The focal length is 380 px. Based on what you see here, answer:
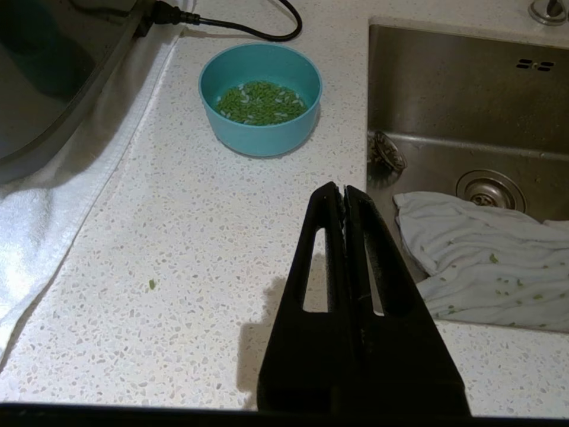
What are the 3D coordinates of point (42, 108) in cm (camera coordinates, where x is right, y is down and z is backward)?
(-15.6, -6.8, -25.4)

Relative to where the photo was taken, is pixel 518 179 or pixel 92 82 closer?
pixel 92 82

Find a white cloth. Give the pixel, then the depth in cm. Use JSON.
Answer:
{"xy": [522, 266], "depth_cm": 50.6}

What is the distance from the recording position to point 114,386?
251mm

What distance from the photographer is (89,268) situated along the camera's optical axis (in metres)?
0.294

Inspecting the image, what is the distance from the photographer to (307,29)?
0.452m

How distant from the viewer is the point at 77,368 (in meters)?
0.256

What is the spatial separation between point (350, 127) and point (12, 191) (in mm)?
291

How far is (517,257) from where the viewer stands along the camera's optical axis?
51.2 cm

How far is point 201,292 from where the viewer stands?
285 millimetres

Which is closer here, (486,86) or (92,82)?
(92,82)

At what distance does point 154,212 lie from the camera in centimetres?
32.1

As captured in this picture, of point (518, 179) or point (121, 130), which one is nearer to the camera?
point (121, 130)

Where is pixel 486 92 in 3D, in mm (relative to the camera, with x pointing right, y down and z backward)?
(290, -175, -535)

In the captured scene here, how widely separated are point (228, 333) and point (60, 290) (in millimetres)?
127

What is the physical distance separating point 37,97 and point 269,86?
204 mm

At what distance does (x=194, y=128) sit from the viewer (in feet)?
1.208
